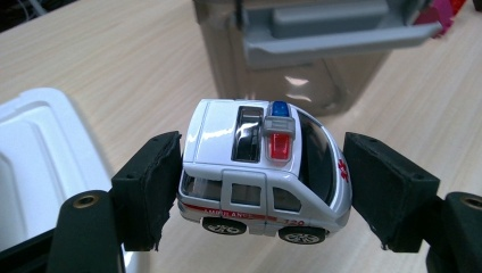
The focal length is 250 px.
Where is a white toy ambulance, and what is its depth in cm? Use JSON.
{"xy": [265, 184], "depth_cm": 7.7}
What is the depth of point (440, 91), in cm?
24.1
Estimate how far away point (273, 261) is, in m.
0.17
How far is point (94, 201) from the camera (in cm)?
6.5
